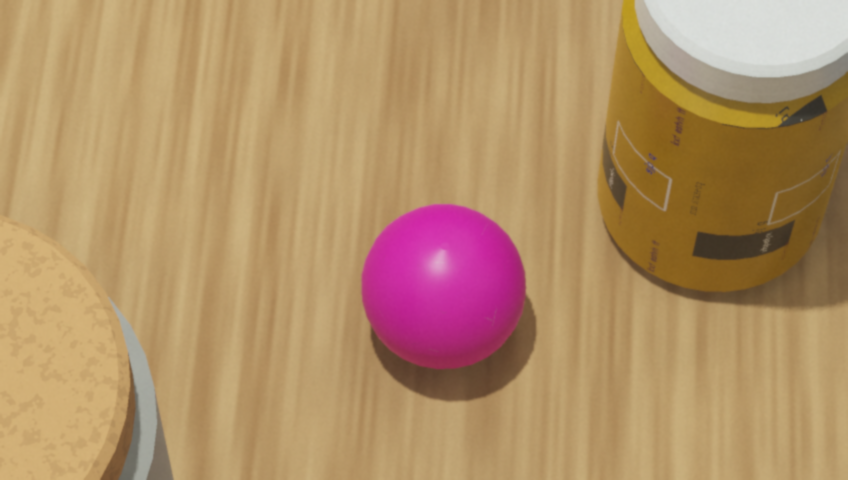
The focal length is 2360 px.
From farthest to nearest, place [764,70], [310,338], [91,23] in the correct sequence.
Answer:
[91,23]
[310,338]
[764,70]

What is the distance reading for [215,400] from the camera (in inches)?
24.38

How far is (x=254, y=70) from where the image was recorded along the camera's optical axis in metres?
0.669

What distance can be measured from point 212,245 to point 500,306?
90 mm

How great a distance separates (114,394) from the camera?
452 millimetres

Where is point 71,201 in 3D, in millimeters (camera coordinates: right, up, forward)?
(-97, 11, 648)

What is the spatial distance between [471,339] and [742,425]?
78mm

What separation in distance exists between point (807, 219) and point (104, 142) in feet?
0.639

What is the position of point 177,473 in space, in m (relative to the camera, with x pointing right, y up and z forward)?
(-0.064, -0.060, 0.609)

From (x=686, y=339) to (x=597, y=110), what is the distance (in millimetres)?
75

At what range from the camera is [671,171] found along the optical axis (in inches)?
23.03

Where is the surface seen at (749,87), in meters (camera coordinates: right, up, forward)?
(0.075, 0.035, 0.547)

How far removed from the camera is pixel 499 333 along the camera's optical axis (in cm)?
60.1

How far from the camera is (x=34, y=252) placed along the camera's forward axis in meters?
0.467

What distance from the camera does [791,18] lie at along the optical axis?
1.798 feet

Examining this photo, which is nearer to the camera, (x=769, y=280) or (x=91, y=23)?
(x=769, y=280)

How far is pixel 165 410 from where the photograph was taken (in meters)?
0.618

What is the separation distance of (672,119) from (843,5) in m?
0.049

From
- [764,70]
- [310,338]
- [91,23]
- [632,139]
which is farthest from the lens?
[91,23]

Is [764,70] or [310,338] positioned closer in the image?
[764,70]

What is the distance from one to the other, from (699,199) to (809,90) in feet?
0.165

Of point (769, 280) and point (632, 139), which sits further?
point (769, 280)

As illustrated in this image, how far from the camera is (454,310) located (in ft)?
1.940
